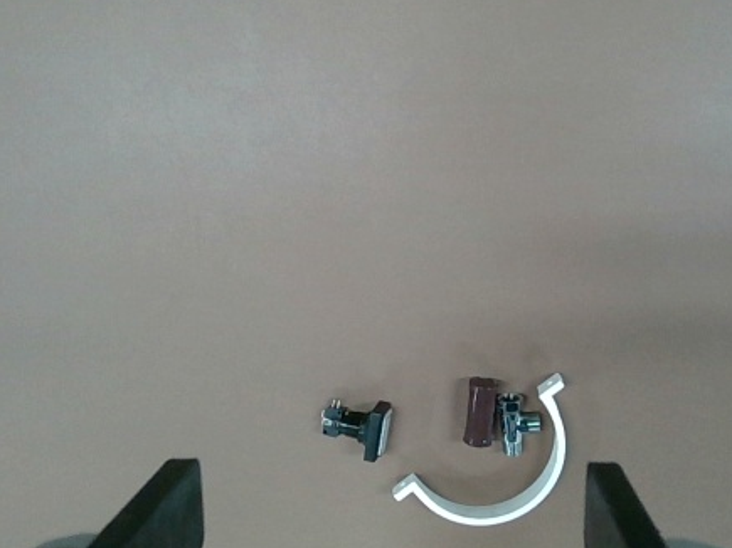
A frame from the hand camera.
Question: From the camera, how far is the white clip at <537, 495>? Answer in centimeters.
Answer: 62.0 cm

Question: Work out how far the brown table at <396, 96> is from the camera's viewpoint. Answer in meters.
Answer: 0.597 m

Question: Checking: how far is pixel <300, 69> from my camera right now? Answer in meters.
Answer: 0.603 m

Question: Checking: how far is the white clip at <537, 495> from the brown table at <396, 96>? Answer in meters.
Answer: 0.402 m

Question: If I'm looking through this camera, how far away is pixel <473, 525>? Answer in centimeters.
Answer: 65.7 cm

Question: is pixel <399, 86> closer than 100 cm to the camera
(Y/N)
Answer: Y

